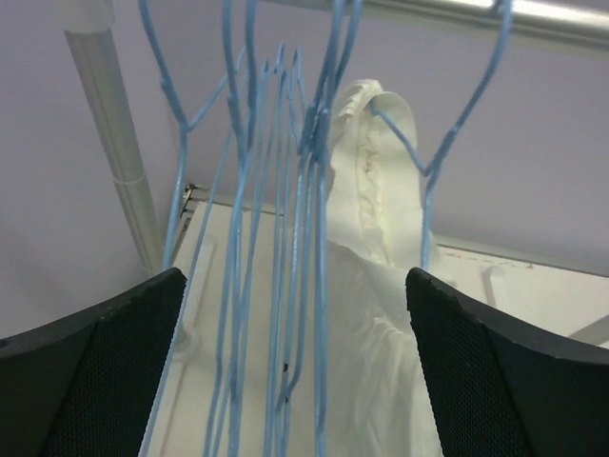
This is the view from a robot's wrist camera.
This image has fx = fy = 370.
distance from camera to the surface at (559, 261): 73.9 centimeters.
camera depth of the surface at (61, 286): 43.0 centimeters.
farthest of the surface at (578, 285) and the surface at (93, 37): The surface at (578, 285).
